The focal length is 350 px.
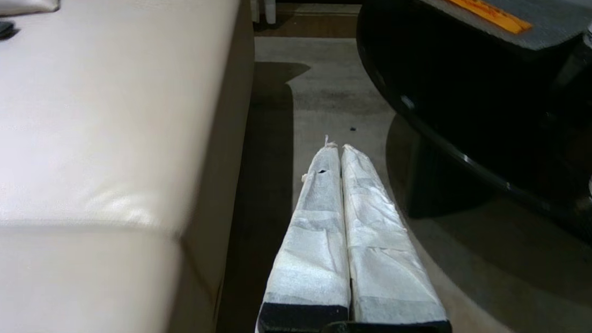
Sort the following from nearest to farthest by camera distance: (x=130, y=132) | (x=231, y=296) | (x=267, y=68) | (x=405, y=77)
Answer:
(x=130, y=132), (x=405, y=77), (x=231, y=296), (x=267, y=68)

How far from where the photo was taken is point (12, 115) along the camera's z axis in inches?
18.68

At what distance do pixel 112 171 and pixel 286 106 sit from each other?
81.7cm

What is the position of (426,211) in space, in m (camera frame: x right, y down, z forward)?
(0.319, 0.110, 0.834)

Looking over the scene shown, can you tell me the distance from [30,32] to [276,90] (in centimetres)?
74.1

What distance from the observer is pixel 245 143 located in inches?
41.42

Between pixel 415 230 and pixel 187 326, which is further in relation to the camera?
pixel 415 230

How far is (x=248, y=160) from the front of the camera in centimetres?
100.6

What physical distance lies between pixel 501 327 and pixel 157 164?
0.731 m

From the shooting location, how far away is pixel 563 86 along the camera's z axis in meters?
0.525

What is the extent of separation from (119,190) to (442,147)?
0.393 meters

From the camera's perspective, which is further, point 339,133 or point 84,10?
point 339,133

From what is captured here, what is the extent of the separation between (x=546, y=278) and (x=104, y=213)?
891 mm

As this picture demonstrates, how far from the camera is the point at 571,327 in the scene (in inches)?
27.10

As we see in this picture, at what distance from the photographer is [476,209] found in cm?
88.8

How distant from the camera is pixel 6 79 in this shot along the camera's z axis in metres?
0.527

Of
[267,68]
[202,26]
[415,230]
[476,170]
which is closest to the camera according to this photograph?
[476,170]

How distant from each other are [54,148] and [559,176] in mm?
615

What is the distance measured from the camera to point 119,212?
37.5 cm

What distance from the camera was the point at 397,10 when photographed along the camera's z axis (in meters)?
0.696

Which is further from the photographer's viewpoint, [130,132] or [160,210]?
[130,132]

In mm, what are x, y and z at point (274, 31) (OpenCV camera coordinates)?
(-93, -595, 1542)

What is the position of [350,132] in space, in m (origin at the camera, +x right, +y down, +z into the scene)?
(0.174, -0.105, 1.092)
